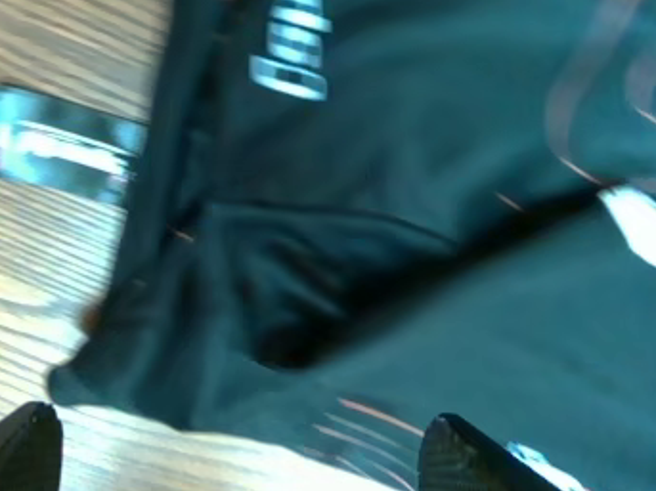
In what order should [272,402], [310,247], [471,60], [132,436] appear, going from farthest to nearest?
[132,436] > [272,402] > [310,247] > [471,60]

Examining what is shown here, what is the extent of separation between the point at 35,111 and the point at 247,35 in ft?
0.24

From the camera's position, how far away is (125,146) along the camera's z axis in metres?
0.18

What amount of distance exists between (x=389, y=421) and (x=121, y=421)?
103 millimetres

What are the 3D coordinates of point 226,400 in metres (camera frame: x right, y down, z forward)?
(-0.035, 0.053, 0.211)

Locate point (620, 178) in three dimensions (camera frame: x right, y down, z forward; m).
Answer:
(0.074, -0.017, 0.169)

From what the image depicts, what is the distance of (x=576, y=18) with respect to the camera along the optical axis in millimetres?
155

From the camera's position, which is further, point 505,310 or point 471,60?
point 505,310

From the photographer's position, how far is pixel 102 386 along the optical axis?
203 millimetres

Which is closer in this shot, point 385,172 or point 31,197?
point 385,172

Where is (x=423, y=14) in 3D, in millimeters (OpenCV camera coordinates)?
(23, -56, 151)

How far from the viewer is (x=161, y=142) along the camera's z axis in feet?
0.57

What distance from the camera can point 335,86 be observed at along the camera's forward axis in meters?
0.16

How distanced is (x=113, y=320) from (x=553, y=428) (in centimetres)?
14.7

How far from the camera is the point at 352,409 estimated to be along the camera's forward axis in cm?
22.7

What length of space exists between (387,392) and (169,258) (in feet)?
0.27

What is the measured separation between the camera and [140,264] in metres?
0.19

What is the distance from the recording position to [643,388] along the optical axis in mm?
198

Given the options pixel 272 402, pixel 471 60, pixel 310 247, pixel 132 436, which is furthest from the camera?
pixel 132 436

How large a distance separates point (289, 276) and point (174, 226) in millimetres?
38

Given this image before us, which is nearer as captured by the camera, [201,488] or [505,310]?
[505,310]

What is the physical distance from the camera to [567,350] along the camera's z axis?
18.9cm

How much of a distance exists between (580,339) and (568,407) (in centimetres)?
2.9
